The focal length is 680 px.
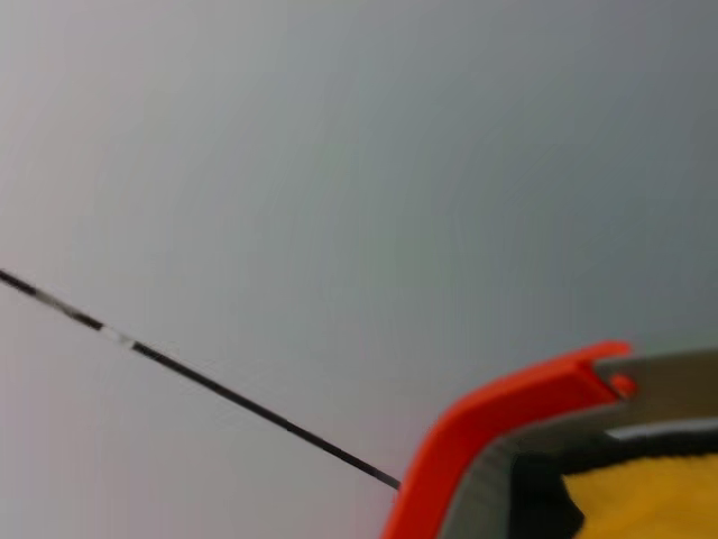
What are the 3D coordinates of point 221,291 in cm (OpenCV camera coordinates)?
(-6.1, 0.9, 32.1)

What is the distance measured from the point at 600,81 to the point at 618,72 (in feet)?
0.046

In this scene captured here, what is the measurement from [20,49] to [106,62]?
0.120 ft

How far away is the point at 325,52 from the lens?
35.0cm

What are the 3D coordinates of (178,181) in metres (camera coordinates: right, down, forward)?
(-0.081, -0.043, 0.322)

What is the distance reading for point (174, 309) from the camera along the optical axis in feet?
1.033

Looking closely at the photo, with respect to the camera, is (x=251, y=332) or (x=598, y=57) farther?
(x=598, y=57)

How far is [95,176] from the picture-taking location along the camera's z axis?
0.314m

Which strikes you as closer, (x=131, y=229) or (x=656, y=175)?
(x=131, y=229)

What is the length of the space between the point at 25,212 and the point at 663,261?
32.7cm

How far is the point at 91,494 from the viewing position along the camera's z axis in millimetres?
294

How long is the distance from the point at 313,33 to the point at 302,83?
0.028m

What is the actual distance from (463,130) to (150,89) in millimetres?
160

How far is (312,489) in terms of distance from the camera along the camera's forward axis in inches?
12.34

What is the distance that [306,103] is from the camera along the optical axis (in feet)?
1.128

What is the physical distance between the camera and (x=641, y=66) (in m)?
0.399

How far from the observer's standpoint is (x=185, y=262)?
318 millimetres

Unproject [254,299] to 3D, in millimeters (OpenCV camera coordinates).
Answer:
(-46, 12, 324)

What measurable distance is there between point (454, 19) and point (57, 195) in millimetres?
223

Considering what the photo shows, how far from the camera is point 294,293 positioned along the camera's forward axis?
32.9 cm

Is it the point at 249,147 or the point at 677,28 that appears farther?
the point at 677,28
